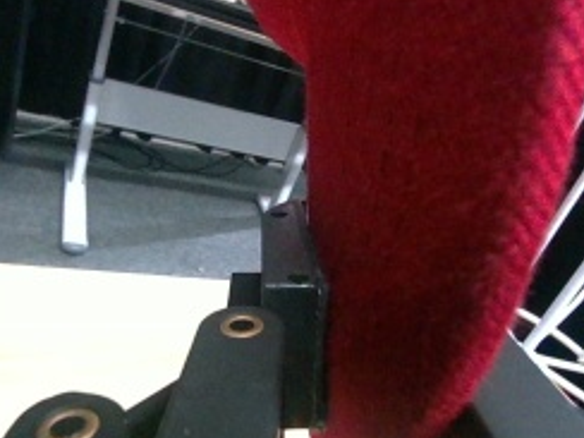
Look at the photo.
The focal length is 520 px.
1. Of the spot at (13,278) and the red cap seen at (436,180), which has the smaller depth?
red cap seen at (436,180)
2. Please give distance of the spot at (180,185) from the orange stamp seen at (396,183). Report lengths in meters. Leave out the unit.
Not in frame
